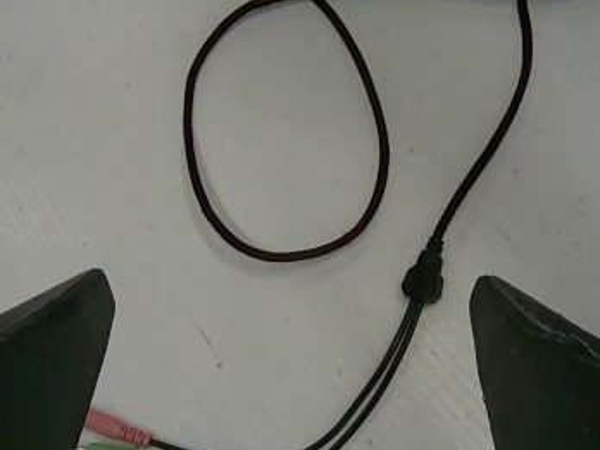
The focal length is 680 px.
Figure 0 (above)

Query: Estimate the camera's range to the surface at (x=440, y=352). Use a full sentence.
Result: From where the picture was taken, the surface at (x=440, y=352) is about 284 mm away.
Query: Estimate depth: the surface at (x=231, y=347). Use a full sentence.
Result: The surface at (x=231, y=347) sits 299 mm from the camera.
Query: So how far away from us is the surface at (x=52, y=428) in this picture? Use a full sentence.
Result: The image puts the surface at (x=52, y=428) at a depth of 121 mm.
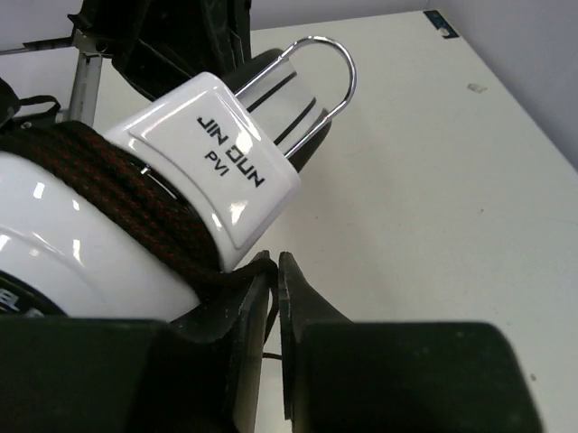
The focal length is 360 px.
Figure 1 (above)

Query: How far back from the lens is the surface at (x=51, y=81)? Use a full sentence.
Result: The camera depth at the surface at (x=51, y=81) is 622 mm.
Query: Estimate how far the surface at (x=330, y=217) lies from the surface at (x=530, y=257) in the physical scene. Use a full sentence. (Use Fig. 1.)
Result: The vector from the surface at (x=530, y=257) to the surface at (x=330, y=217) has a length of 249 mm.
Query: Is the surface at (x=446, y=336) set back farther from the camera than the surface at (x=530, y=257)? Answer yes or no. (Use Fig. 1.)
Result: no
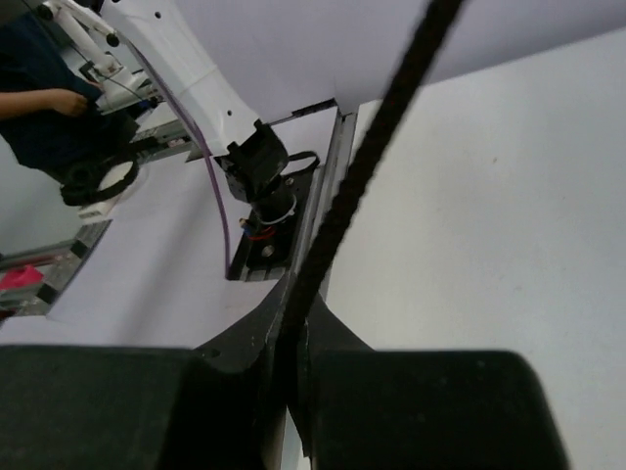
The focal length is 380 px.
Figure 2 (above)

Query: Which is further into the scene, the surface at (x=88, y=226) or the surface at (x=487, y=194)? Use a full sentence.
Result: For the surface at (x=88, y=226) versus the surface at (x=487, y=194), the deeper object is the surface at (x=88, y=226).
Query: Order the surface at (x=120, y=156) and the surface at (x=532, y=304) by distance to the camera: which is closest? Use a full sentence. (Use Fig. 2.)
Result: The surface at (x=120, y=156) and the surface at (x=532, y=304) differ in depth, and the closer of them is the surface at (x=532, y=304).
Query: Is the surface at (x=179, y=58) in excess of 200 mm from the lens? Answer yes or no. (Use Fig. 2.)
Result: yes
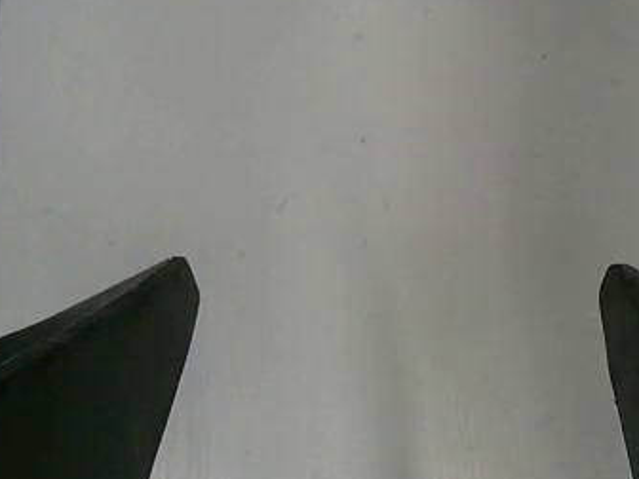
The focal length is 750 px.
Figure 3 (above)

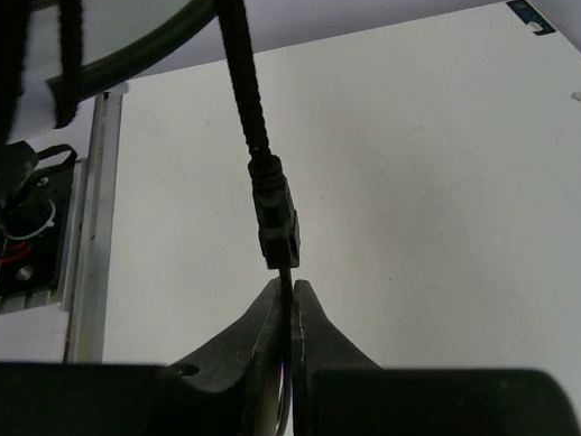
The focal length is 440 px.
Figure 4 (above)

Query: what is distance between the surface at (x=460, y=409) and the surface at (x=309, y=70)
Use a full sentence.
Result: Taking depth into account, the surface at (x=460, y=409) and the surface at (x=309, y=70) are 714 mm apart.
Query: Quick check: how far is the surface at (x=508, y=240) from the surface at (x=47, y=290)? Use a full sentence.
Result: The segment joining the surface at (x=508, y=240) and the surface at (x=47, y=290) has a length of 524 mm.
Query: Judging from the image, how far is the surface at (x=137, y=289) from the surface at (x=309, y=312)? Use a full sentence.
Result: The surface at (x=137, y=289) and the surface at (x=309, y=312) are 427 mm apart.
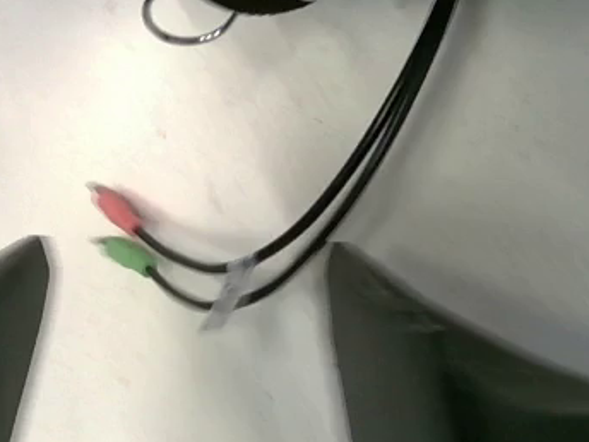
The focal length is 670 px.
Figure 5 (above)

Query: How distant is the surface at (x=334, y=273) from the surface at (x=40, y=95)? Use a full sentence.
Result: The surface at (x=334, y=273) lies at a distance from the surface at (x=40, y=95) of about 205 mm.
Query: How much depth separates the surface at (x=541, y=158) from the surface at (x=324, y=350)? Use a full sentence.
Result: The depth of the surface at (x=324, y=350) minus the depth of the surface at (x=541, y=158) comes out to 36 mm.
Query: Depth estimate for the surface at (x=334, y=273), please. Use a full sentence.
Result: Seen from the camera, the surface at (x=334, y=273) lies at a depth of 145 mm.
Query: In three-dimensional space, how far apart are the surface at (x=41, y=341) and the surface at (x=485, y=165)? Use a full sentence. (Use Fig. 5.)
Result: Measured in 3D, the distance from the surface at (x=41, y=341) to the surface at (x=485, y=165) is 209 mm.
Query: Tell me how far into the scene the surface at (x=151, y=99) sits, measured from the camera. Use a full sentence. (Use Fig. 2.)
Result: In camera coordinates, the surface at (x=151, y=99) has a depth of 1322 mm.
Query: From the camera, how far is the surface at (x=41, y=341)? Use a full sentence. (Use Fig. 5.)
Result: The camera sees the surface at (x=41, y=341) at a depth of 279 mm.
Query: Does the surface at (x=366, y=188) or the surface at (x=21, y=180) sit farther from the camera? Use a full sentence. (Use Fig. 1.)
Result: For the surface at (x=366, y=188) versus the surface at (x=21, y=180), the deeper object is the surface at (x=366, y=188).
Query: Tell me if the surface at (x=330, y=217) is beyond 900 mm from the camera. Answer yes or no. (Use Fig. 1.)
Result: no
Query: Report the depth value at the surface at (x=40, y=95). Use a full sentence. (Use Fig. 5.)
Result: The surface at (x=40, y=95) sits 293 mm from the camera.
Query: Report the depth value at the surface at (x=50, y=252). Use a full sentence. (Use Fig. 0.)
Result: From where the picture was taken, the surface at (x=50, y=252) is about 328 mm away.
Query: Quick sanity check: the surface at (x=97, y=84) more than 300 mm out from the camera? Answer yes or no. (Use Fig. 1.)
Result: yes
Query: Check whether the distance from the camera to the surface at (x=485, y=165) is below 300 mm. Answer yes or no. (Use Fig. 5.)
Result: yes
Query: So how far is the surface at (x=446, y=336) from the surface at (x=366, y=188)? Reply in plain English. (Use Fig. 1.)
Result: Straight-line distance, the surface at (x=446, y=336) to the surface at (x=366, y=188): 465 mm.
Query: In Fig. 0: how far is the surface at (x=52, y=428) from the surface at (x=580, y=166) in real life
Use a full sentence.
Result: Measured in 3D, the distance from the surface at (x=580, y=166) to the surface at (x=52, y=428) is 253 mm.
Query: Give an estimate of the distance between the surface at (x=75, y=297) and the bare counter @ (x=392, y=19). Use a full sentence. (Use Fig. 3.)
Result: The straight-line distance between the surface at (x=75, y=297) and the bare counter @ (x=392, y=19) is 232 mm.
